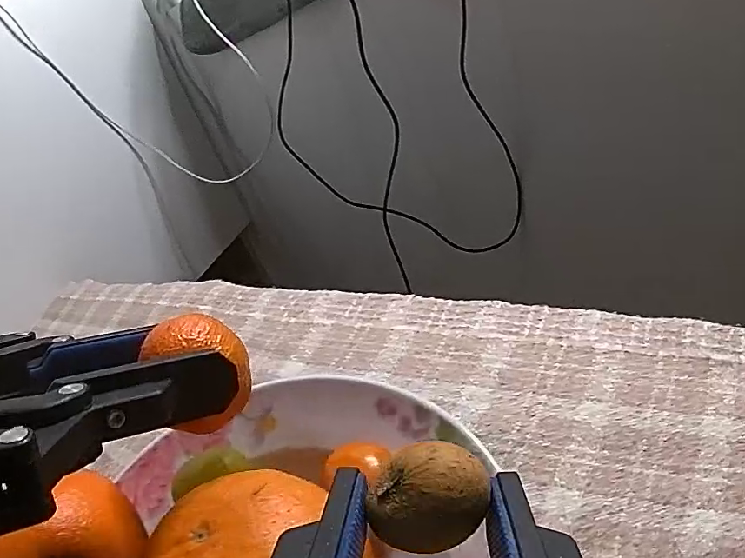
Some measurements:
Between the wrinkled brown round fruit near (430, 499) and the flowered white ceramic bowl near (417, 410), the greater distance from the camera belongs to the flowered white ceramic bowl.
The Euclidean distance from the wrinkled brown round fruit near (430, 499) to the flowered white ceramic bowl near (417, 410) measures 7 centimeters.
